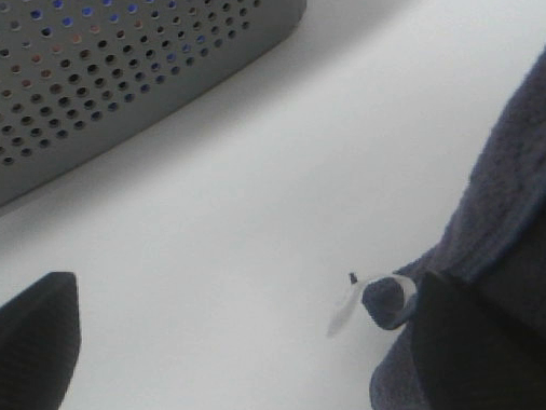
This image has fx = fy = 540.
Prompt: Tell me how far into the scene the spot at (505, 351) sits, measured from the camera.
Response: 8.9 centimeters

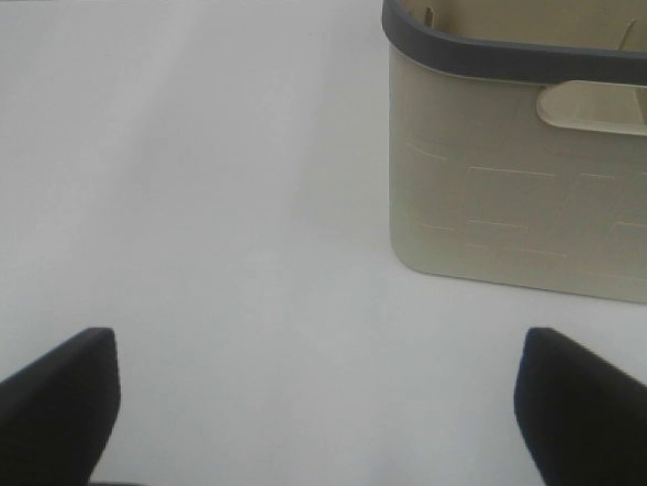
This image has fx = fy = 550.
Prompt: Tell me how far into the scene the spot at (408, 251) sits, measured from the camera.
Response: 39.3 centimeters

